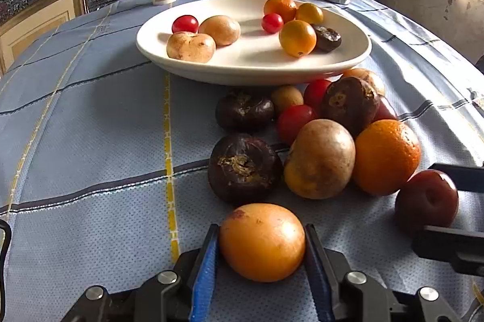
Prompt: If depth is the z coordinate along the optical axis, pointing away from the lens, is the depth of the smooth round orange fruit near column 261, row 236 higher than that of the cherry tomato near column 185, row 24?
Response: no

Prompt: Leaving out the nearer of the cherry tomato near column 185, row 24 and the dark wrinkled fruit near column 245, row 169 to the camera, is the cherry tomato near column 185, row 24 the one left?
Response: yes

